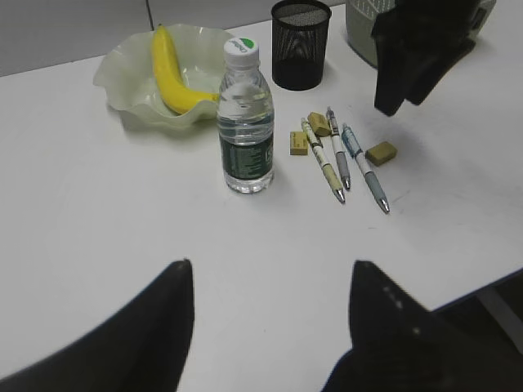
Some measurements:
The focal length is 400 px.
Query: Splitting the image down the middle, would the left piece hold more or less of the banana than the right piece?
Result: more
Query: Which side edge, right or left, could the banana reach with the shorter sideways trip?
Result: left
Query: Is the claim 'the banana is nearer the camera than the white cap at [240, 51]' false?
Result: yes
Query: If the white cap at [240, 51] and the banana swapped places, would the white cap at [240, 51] end up farther from the camera than it is now?
Result: yes
